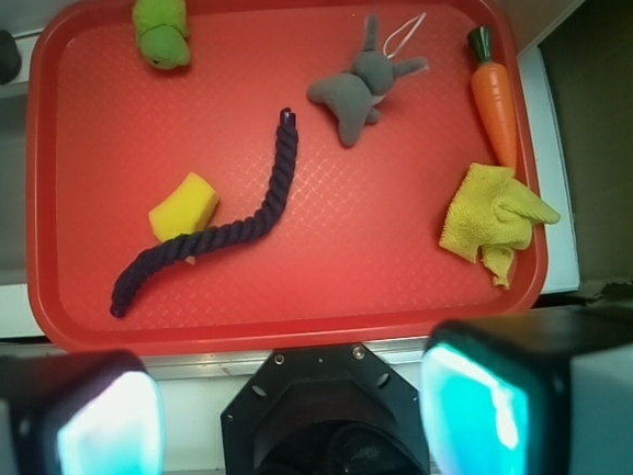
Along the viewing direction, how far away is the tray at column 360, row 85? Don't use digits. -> twenty-seven centimetres
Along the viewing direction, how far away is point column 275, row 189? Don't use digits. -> twenty-eight centimetres
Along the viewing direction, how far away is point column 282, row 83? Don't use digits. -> thirty centimetres
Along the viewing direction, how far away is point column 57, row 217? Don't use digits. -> twenty-eight centimetres
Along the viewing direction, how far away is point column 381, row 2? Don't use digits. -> thirty-one centimetres
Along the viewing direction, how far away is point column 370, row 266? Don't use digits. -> twenty-nine centimetres
